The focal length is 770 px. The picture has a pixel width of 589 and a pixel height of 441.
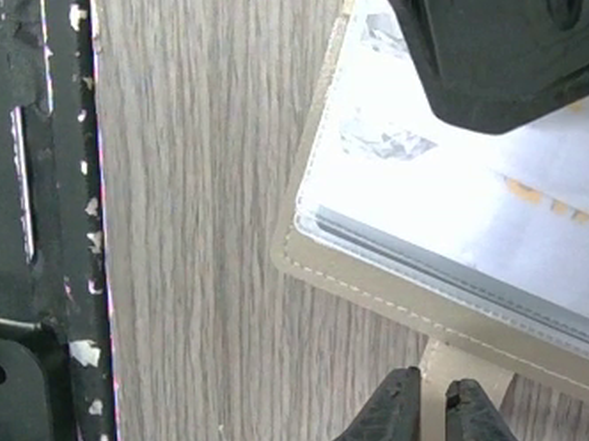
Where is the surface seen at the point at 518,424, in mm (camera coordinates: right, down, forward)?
(53, 48, 172)

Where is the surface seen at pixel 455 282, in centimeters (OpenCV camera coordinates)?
(3.4, 1.3, 16.1)

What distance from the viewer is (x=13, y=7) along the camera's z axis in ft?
0.644

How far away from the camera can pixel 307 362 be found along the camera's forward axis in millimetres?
189

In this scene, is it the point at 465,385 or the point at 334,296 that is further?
the point at 334,296

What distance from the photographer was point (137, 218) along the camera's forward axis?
197 millimetres

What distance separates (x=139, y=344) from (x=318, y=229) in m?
0.064

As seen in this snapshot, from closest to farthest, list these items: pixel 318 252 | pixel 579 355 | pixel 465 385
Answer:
pixel 465 385 → pixel 579 355 → pixel 318 252

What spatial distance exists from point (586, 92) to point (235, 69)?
94mm

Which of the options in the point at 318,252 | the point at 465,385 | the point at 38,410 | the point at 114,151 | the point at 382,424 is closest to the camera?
the point at 382,424

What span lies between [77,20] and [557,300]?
12.4 cm

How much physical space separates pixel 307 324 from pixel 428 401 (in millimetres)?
35

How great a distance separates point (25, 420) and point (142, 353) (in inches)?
1.53

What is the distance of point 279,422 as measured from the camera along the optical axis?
19.7 cm

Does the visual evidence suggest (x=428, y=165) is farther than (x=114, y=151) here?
No

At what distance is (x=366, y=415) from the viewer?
118 millimetres

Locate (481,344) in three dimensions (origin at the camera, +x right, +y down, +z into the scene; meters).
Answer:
(0.041, 0.027, 0.163)

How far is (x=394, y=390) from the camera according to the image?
132 millimetres

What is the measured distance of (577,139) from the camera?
0.141 metres

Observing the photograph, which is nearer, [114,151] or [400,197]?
[400,197]

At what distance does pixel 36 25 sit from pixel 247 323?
0.275 feet

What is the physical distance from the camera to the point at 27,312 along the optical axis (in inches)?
8.51

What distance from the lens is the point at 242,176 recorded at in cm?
18.4
